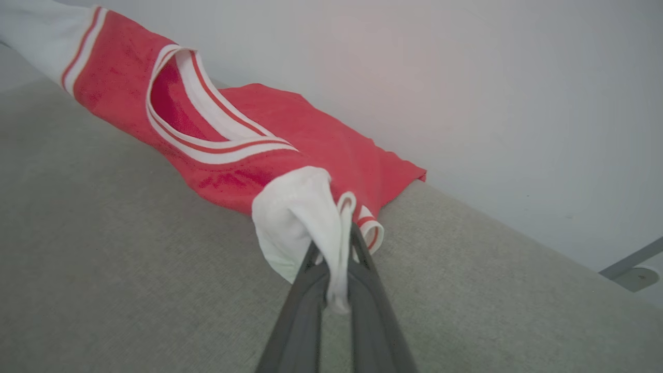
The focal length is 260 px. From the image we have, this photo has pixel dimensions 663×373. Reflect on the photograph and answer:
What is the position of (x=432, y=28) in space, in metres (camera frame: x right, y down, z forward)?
(0.132, -0.202, 0.328)

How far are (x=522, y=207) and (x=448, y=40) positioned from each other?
0.959ft

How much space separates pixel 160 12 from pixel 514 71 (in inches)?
26.94

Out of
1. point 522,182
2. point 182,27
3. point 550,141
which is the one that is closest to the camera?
point 550,141

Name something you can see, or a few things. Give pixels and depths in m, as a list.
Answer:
- wall (466, 78): 0.344 m

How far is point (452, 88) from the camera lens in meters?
0.361

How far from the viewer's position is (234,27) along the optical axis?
0.475 meters

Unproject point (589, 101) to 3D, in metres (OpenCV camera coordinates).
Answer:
(0.307, -0.100, 0.292)

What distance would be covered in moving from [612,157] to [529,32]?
0.196 m

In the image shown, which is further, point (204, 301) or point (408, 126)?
point (408, 126)

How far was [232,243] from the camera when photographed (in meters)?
0.238

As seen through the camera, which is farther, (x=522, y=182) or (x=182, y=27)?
(x=182, y=27)

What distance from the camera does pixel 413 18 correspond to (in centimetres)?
33.1

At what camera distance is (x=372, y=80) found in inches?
16.19

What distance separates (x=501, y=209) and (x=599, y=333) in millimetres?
232

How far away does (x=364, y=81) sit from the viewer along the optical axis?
419 mm

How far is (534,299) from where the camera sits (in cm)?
24.9

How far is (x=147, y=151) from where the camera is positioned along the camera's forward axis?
0.311 metres
